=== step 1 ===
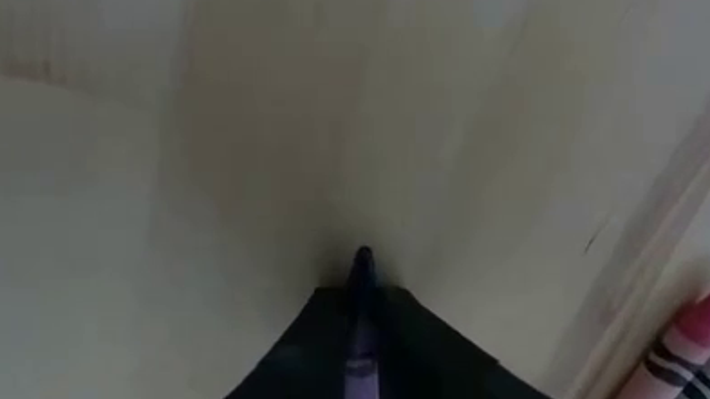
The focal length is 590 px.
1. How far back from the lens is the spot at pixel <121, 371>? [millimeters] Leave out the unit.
98
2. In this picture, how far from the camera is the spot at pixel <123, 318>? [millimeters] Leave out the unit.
92
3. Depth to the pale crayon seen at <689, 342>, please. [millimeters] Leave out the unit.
115
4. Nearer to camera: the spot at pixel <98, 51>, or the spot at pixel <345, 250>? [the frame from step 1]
spot at pixel <98, 51>
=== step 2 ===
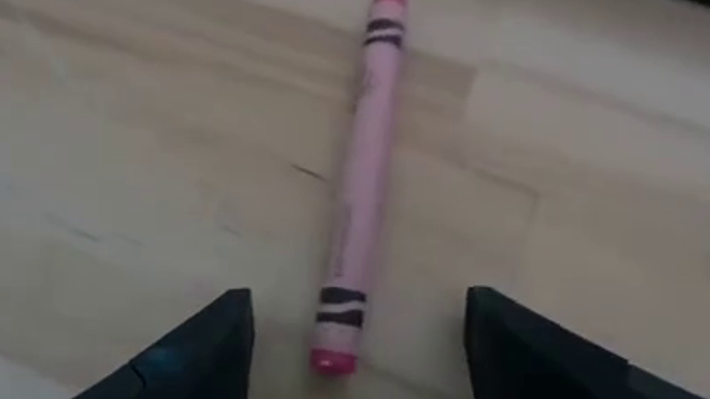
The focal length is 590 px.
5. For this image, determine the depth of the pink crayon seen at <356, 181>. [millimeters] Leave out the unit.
118
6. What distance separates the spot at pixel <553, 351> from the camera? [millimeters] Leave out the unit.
80
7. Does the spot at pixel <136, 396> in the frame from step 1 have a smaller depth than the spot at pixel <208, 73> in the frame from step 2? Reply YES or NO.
YES
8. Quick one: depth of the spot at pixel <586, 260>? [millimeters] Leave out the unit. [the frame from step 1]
106
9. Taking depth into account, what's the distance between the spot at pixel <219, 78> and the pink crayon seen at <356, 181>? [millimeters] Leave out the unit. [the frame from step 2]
39
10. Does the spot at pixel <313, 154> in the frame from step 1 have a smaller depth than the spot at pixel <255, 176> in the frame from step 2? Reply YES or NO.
YES
